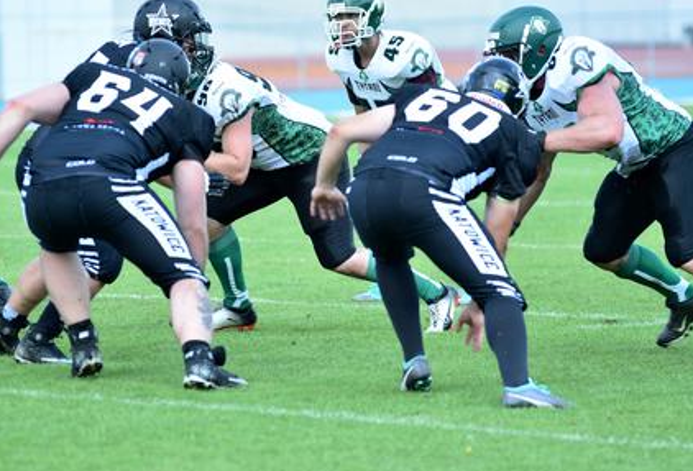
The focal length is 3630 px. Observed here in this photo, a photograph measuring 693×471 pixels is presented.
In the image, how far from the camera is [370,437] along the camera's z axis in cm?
1379

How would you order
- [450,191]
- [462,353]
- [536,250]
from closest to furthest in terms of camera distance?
[450,191] → [462,353] → [536,250]

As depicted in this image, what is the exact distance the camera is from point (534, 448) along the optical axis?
13336 millimetres

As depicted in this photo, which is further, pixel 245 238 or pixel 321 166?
pixel 245 238

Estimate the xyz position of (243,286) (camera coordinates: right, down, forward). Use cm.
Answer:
(-57, 28, 2017)

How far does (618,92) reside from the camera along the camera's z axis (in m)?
17.3

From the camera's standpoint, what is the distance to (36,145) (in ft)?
52.7

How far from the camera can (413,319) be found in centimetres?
1567

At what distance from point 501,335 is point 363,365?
275 cm

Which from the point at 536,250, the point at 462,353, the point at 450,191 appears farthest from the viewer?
the point at 536,250

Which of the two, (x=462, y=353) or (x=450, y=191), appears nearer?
(x=450, y=191)

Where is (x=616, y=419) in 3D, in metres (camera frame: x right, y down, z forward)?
(1.08, 0.73, 14.52)

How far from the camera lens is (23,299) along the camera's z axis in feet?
57.3

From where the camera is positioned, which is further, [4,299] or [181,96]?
[4,299]

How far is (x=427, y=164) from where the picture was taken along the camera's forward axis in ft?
48.6

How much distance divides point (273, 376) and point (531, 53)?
1.90m

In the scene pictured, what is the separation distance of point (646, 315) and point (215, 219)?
97.7 inches

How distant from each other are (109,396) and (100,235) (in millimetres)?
689

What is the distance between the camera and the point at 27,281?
17.3 metres

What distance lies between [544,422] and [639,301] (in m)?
7.45

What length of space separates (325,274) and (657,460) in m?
11.7

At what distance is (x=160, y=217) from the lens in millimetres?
15418

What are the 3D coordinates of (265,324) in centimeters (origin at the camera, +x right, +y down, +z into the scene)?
(-46, 50, 2035)
